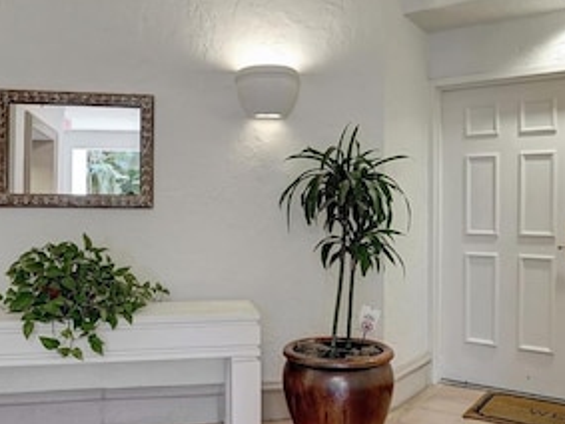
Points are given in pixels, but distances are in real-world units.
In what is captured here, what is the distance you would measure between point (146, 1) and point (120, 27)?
0.64 feet

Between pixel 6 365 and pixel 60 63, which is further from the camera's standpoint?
pixel 60 63

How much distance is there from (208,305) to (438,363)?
5.61 feet

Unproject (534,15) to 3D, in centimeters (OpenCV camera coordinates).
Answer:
(144, -113, 326)

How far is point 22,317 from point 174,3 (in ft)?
5.72

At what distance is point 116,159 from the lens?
287 cm

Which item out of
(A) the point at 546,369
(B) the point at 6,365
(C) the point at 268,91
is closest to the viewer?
(B) the point at 6,365

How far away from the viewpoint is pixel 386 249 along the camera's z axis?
8.93 ft

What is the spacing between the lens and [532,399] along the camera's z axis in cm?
337

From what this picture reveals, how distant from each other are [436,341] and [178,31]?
2460 mm

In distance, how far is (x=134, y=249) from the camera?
2897 mm

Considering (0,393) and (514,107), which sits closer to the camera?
(0,393)

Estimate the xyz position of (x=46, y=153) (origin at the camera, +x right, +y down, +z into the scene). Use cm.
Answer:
(-120, -30, 282)

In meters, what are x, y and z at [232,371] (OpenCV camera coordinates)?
(-0.23, 0.71, 2.50)

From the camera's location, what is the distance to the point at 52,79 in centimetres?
284

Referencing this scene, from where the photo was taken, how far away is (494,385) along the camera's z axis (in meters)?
3.51

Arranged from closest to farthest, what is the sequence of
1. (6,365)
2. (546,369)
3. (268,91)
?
(6,365), (268,91), (546,369)

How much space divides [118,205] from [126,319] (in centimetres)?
71

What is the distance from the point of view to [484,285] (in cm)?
356

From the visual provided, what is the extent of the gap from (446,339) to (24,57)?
9.79ft

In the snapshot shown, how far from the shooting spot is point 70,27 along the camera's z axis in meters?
2.85

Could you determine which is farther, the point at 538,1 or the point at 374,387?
the point at 538,1

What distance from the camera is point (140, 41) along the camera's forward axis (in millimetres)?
2919
